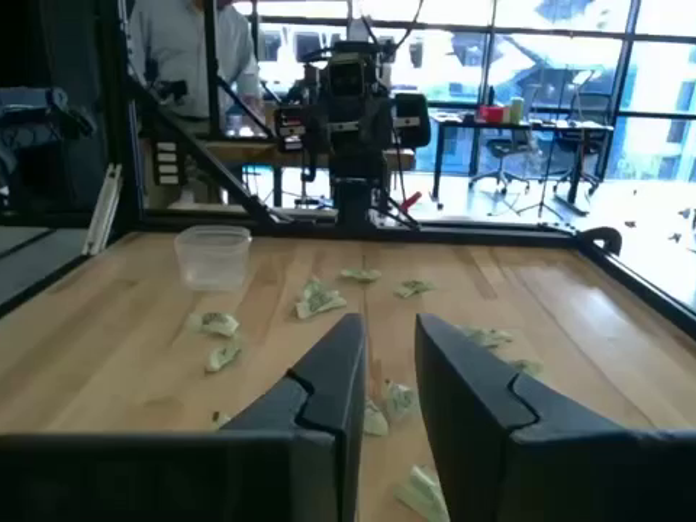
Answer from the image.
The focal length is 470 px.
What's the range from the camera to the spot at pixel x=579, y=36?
398.2 centimetres from the camera.
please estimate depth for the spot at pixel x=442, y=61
Roughly 413.5 centimetres from the viewpoint.
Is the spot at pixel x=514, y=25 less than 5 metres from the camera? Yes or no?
yes
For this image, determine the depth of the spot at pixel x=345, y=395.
It's 6.8 centimetres away.
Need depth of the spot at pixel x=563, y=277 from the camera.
I'd say 64.5 centimetres.
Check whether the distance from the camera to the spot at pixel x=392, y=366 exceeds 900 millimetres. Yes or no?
no
